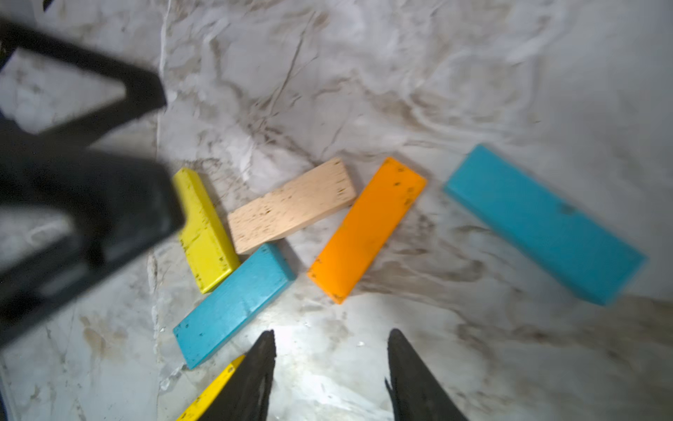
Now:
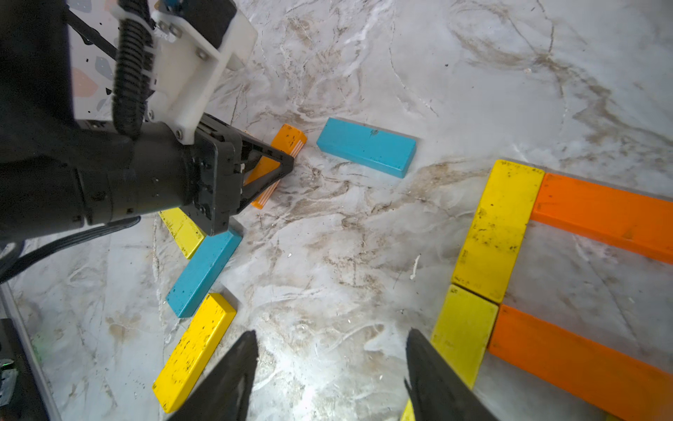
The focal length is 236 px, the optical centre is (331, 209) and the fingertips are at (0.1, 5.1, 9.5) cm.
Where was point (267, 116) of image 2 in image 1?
[352, 87]
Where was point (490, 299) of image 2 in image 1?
out of view
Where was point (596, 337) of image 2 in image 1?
out of view
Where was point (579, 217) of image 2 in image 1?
out of view
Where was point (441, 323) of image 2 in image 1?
out of view
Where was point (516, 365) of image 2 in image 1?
out of view
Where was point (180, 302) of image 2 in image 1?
[195, 349]
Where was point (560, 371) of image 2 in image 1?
out of view
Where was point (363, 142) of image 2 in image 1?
[543, 224]
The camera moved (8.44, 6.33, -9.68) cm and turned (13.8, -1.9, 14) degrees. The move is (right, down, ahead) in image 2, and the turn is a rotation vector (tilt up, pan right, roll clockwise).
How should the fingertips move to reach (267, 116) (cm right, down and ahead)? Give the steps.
Match in image 1: (352, 87)
Lens distortion: small
With the camera's turn undone = (352, 87) rotated by (-13.8, 1.9, -14) degrees = (337, 149)
Parallax in x = 337 − 267 = 70 px
Pixels from centre = 337 − 331 = 6 px
Depth = (focal length × move right − pixels from centre × move ahead) ÷ parallax = (236 × 8.44 − 6 × (-9.68)) ÷ 70 = (1991.84 − (-58.08)) ÷ 70 = 2049.92 ÷ 70 = 29.3 cm
Right of the camera ≈ -8.0 cm
Down from the camera ≈ -10.7 cm
Offset = (right, down, depth) − fingertips = (-8.0, -10.7, 29.3) − (0.1, 5.1, 9.5) = (-8.1, -15.8, 19.8) cm
Between the fingers? no
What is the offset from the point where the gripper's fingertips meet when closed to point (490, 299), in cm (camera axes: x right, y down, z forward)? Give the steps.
Match in image 1: out of view, so can't triangulate
Estimated depth ≈ 14.7 cm
Right of the camera ≈ 9.9 cm
Down from the camera ≈ 5.2 cm
Offset = (right, down, depth) − fingertips = (9.9, 5.2, 14.7) − (0.1, 5.1, 9.5) = (9.8, 0.1, 5.2) cm
Between the fingers? no
